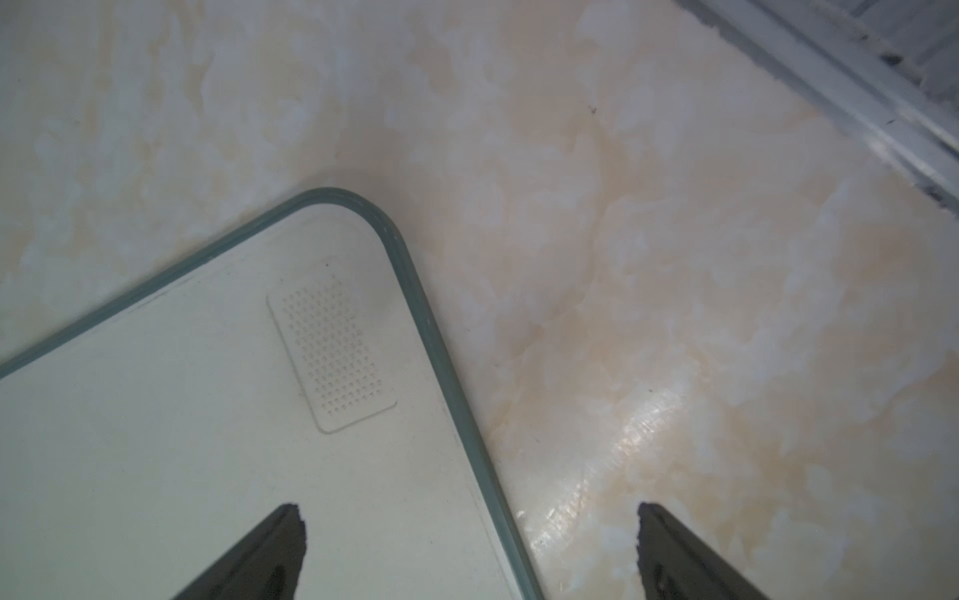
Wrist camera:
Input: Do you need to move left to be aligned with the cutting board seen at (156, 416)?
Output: Yes.
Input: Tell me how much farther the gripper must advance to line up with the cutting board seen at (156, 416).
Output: Around 3.0 in.
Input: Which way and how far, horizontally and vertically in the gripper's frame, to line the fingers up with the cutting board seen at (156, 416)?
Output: Left by 6.9 in, down by 1.7 in.
